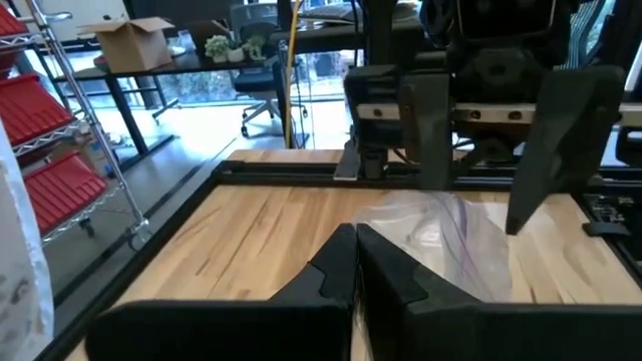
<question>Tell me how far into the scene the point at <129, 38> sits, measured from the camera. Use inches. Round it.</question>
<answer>Roughly 73 inches from the viewpoint.</answer>
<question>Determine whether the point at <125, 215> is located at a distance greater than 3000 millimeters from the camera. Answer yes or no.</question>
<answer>no</answer>
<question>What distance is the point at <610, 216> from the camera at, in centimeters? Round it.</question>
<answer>Around 53 centimeters.</answer>
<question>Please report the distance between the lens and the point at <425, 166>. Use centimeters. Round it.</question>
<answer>The depth is 16 centimeters.</answer>
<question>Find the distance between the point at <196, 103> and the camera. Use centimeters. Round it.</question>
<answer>It's 373 centimeters away.</answer>
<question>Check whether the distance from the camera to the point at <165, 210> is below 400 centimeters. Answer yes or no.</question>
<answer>yes</answer>
